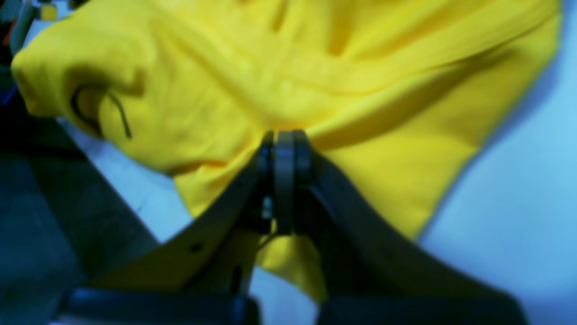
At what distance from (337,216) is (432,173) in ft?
0.24

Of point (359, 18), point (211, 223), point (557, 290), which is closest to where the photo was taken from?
point (211, 223)

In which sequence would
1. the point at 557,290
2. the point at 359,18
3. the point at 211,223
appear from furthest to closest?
the point at 359,18
the point at 557,290
the point at 211,223

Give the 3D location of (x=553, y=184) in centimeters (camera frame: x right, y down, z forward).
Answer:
(11.4, 1.0, 10.5)

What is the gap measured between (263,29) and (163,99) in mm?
81

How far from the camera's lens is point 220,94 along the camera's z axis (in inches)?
6.30

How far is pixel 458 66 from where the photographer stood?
0.354 ft

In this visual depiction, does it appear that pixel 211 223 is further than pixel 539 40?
No

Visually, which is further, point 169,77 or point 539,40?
point 169,77

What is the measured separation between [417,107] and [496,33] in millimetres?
42

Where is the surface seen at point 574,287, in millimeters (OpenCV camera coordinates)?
(117, 51, 99)

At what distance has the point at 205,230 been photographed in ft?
0.21

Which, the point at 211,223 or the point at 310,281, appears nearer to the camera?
the point at 211,223

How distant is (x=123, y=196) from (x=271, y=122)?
161mm

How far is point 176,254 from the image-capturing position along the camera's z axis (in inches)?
2.20

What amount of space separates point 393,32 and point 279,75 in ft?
0.22

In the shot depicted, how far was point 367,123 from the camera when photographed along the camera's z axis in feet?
0.39

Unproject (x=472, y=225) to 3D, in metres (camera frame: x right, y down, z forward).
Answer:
(0.086, 0.029, 0.115)

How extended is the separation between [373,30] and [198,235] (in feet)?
0.45

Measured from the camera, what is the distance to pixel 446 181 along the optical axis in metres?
0.12

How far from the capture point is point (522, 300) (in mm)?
105

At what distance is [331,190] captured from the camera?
0.263 feet

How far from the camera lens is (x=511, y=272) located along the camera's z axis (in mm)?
107
